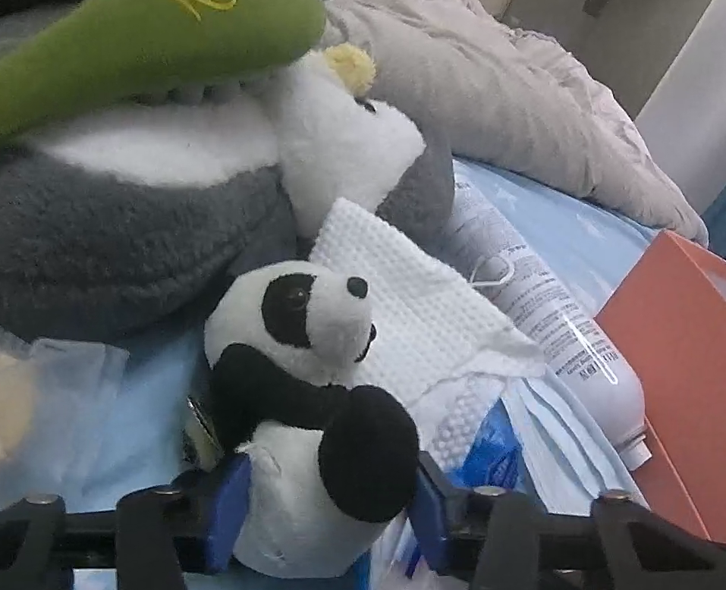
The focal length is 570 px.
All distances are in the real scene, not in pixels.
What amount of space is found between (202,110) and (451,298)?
13.2 centimetres

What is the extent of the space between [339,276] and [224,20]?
11.2cm

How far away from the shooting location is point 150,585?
65 millimetres

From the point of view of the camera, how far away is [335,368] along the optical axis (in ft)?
0.588

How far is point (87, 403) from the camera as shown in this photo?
164 millimetres

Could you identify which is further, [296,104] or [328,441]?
[296,104]

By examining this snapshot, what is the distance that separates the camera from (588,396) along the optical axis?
308 mm

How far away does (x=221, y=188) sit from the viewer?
8.78 inches

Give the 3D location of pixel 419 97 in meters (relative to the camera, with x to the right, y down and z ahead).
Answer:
(0.056, -0.191, 0.527)

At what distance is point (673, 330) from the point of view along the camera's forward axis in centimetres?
32.6

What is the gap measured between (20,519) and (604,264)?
0.579 m

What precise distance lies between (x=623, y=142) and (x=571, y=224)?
537 mm

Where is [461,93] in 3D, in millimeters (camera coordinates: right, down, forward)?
(100, -202, 542)

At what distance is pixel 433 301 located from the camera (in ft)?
0.764

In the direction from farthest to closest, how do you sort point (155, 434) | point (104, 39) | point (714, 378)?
point (714, 378)
point (155, 434)
point (104, 39)

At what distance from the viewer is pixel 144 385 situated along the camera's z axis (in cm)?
21.8

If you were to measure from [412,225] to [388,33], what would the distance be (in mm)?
314

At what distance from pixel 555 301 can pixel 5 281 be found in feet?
0.973

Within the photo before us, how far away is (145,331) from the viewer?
0.237 m

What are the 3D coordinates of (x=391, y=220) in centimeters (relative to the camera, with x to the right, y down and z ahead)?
(1.4, -3.7, 28.2)

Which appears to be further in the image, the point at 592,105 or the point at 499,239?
the point at 592,105

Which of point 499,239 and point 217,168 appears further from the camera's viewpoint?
point 499,239

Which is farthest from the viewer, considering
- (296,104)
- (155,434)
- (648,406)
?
(648,406)
